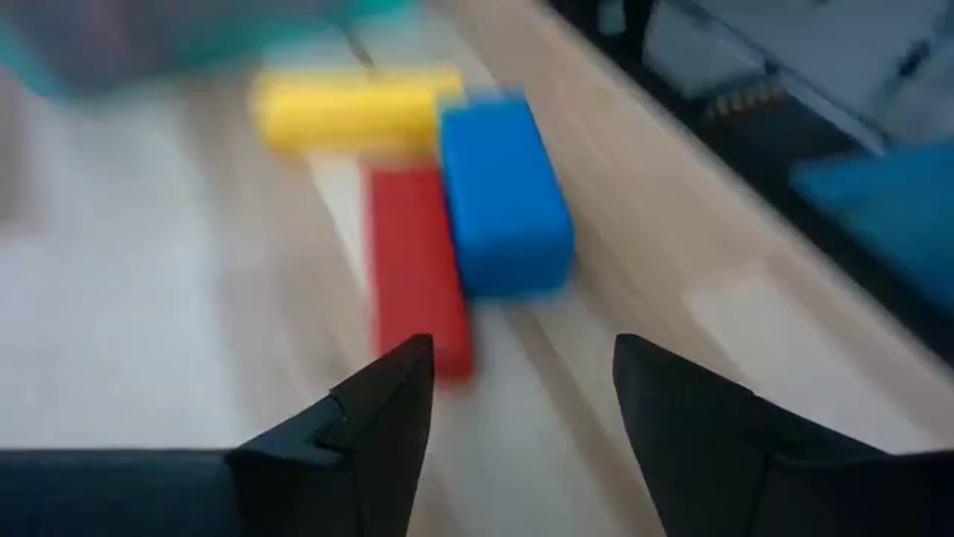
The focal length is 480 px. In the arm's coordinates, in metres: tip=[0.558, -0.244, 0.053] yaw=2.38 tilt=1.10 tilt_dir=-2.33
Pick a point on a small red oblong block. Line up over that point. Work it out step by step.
Small red oblong block: at (421, 269)
Going straight down, the gripper lands at: (520, 412)
Offset right in the image ≈ -0.028 m
Offset up in the image ≈ 0.033 m
Image right, in the arm's axes = (cos(yaw), sin(yaw)) = (cos(2.38), sin(2.38)) = (-0.724, 0.690)
Image up, in the arm's axes = (-sin(yaw), cos(yaw)) = (-0.690, -0.724)
Move = offset right × image right + offset up × image up = -0.028 × (-0.724, 0.690) + 0.033 × (-0.690, -0.724) = (-0.002, -0.043) m
New position = tip + move = (0.558, -0.244) + (-0.002, -0.043) = (0.556, -0.287) m
Distance to move = √((-0.002)² + (-0.043)²) = 0.043 m
Lined up already (within 0.02 m)? 0.043 ≥ 0.02, so no
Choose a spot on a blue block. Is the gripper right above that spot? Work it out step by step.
Blue block: at (504, 194)
Going straight down, the gripper lands at: (520, 412)
Offset right in the image ≈ -0.004 m
Offset up in the image ≈ 0.047 m
Image right, in the arm's axes = (cos(yaw), sin(yaw)) = (cos(2.38), sin(2.38)) = (-0.724, 0.690)
Image up, in the arm's axes = (-sin(yaw), cos(yaw)) = (-0.690, -0.724)
Move = offset right × image right + offset up × image up = -0.004 × (-0.724, 0.690) + 0.047 × (-0.690, -0.724) = (-0.030, -0.037) m
New position = tip + move = (0.558, -0.244) + (-0.030, -0.037) = (0.528, -0.281) m
Distance to move = √((-0.030)² + (-0.037)²) = 0.048 m
Lined up (within 0.02 m)? 0.048 ≥ 0.02, so no
